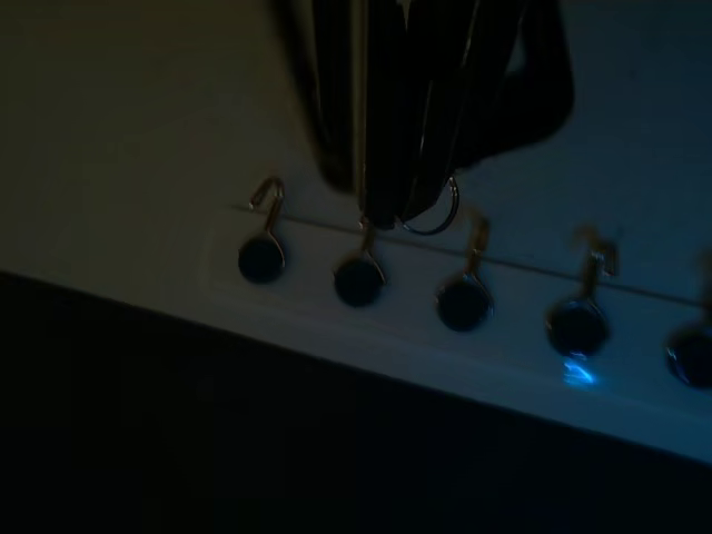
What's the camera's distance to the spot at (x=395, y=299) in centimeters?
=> 18.5
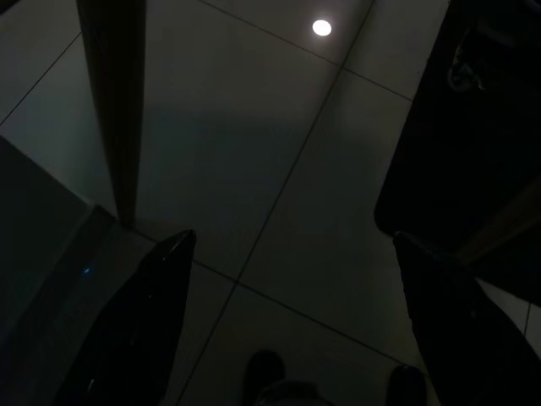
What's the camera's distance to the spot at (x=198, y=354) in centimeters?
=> 60.6
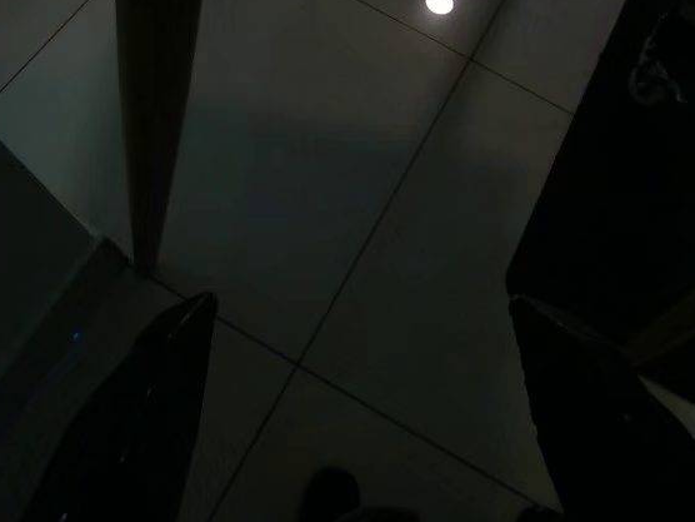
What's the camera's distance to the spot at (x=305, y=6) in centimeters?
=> 84.9
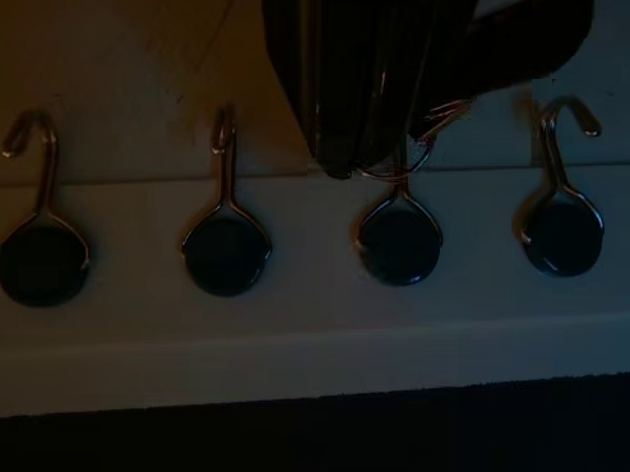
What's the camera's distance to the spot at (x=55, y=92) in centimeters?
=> 10.6
